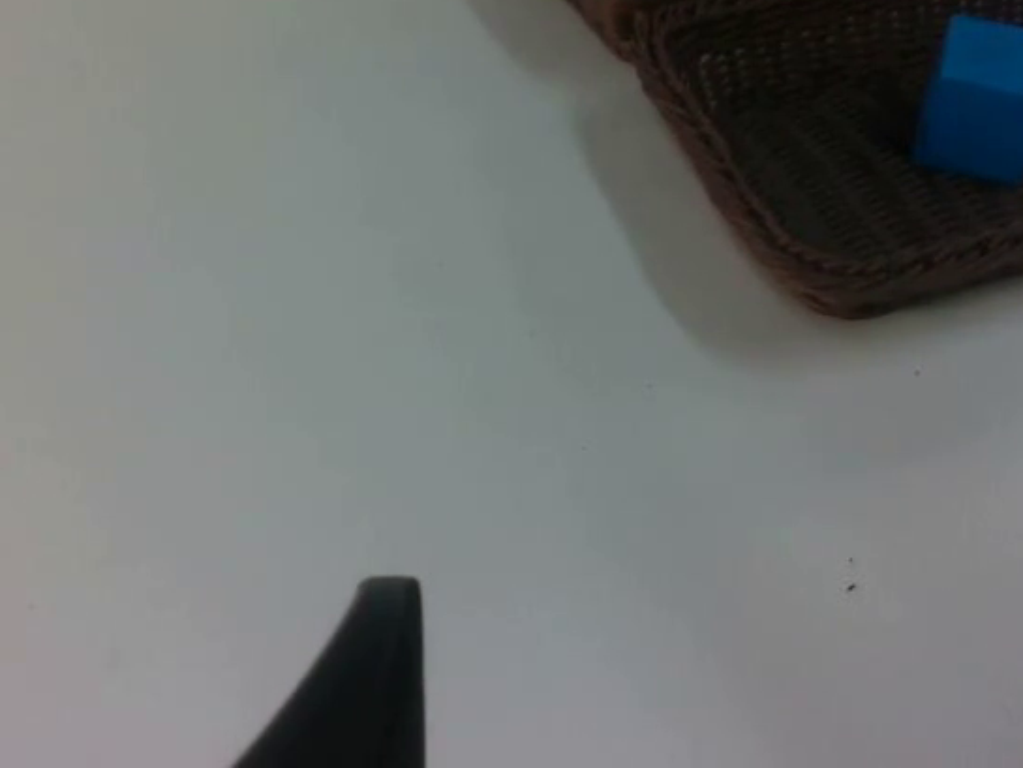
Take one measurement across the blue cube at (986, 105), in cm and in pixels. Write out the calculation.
Physical size ≈ 6.8 cm
Edge pixels: (971, 175), (1004, 25)
Apparent size = sqrt((1004 - 971)^2 + (175 - 25)^2) = 154 px
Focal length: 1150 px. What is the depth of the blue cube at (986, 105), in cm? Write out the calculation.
Depth = focal length * physical size / apparent size = 1150 * 6.8 / 154 = 50.8 cm
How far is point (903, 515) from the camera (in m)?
0.445
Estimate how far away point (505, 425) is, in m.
0.482
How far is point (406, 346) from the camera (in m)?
0.512
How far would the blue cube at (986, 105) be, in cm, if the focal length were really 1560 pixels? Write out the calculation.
Depth = focal length * physical size / apparent size = 1560 * 6.8 / 154 = 68.9 cm
